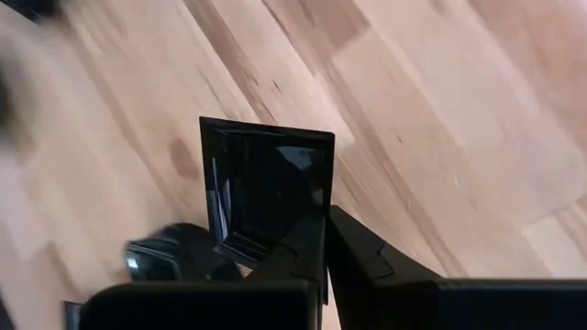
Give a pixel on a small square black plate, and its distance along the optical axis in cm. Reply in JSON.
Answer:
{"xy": [266, 183], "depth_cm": 11.7}

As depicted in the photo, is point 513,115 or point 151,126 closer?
point 513,115

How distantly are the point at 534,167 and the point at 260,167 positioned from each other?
142 mm

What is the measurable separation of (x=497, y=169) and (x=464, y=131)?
2.6cm

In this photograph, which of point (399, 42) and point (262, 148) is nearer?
point (262, 148)

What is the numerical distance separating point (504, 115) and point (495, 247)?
71 millimetres

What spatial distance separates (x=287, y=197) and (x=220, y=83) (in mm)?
120

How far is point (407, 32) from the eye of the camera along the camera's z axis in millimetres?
166

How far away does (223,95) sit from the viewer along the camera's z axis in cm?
20.1

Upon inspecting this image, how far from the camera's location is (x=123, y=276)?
0.236 m

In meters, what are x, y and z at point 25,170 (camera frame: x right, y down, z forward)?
(-0.244, 0.006, 0.262)

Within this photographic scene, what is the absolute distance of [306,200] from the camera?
0.111 meters

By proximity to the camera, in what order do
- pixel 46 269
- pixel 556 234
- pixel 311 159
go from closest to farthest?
pixel 311 159
pixel 556 234
pixel 46 269

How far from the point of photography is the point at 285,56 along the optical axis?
187 mm

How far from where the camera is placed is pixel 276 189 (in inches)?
4.58

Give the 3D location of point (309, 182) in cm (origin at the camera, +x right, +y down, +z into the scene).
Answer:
(0.4, 0.7, 10.8)

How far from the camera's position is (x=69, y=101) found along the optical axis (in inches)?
9.53

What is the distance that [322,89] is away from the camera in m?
0.182
